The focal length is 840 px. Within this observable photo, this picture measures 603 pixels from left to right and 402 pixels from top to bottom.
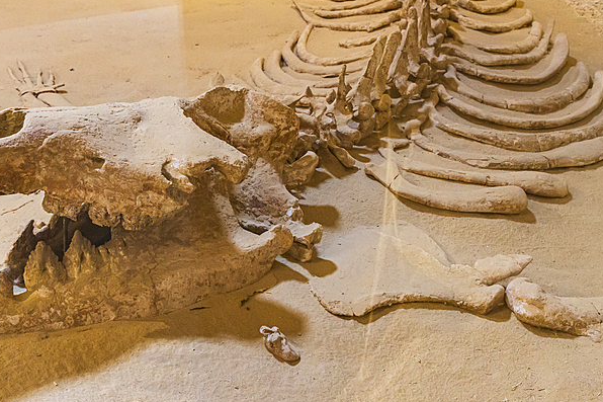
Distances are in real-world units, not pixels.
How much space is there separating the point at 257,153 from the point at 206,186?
36 cm

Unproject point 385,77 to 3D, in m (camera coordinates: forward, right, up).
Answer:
(3.61, 0.36, 0.53)

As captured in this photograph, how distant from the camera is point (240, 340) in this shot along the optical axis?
7.75 feet

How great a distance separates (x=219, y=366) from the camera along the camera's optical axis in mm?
2270

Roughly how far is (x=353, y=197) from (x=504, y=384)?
1020mm

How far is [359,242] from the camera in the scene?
2.77m

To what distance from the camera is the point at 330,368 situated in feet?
7.56

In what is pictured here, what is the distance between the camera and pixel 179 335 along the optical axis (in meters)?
2.35

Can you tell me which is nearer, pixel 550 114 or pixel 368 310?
pixel 368 310

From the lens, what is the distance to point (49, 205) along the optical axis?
2198 mm

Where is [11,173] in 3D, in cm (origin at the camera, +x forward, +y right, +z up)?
(211, -74, 7)

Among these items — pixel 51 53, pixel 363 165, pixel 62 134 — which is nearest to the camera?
pixel 62 134

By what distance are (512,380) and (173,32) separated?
13.1 feet

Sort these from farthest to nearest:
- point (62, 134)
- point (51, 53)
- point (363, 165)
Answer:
point (51, 53)
point (363, 165)
point (62, 134)

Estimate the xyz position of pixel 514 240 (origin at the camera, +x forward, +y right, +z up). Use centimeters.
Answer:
(295, 73, -13)

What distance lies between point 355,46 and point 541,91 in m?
1.22

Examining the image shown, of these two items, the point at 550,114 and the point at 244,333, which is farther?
the point at 550,114

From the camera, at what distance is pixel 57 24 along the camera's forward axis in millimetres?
5645

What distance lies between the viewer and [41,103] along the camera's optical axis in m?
4.44

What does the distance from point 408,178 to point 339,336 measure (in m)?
0.99

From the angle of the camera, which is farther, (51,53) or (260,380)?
(51,53)

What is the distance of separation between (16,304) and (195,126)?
2.25ft

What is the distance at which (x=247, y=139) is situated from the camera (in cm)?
277
